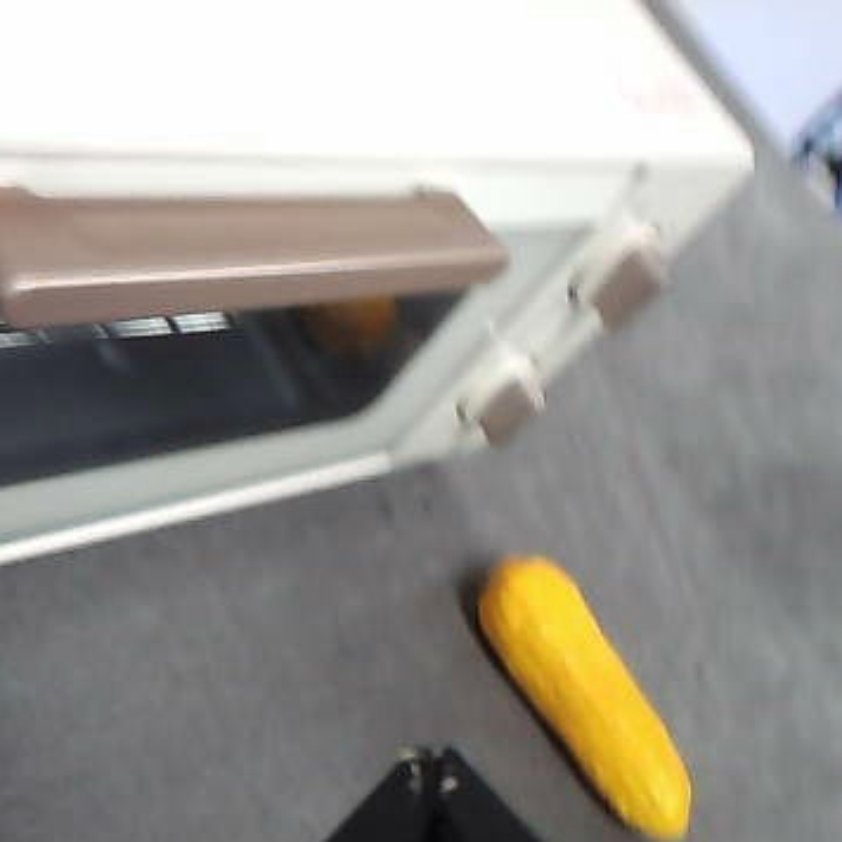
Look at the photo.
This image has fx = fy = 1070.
<question>How big is the corn at 587,698 along its longest side?</question>
<answer>Around 14.0 centimetres long.</answer>
<question>How much is the width of the corn at 587,698?</question>
<answer>4.2 centimetres wide.</answer>
<question>how far is it the corn at 587,698 to the oven handle at 225,247</question>
<answer>Just about 27.7 centimetres.</answer>
